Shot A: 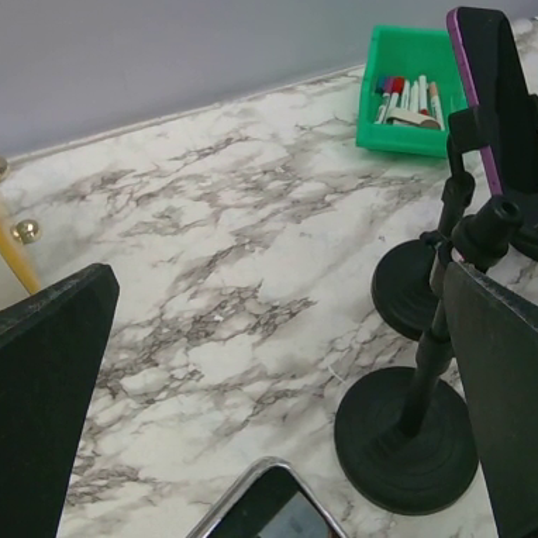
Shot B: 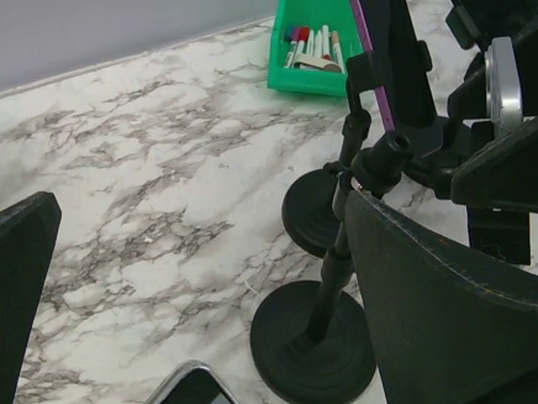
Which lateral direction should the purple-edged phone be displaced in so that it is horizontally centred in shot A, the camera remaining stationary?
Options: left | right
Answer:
left
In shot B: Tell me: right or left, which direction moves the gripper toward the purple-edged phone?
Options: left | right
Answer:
right
